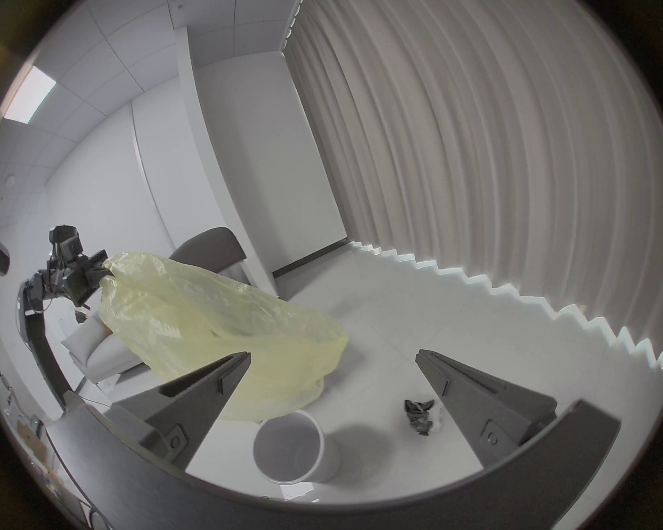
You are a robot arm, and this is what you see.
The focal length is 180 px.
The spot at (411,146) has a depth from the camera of one hundred centimetres.
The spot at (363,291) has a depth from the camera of one hundred thirty-five centimetres.
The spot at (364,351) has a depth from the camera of eighty-five centimetres.
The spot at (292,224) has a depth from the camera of two hundred eleven centimetres.
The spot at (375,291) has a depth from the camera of one hundred thirty centimetres.
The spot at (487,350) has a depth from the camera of fifty-seven centimetres.
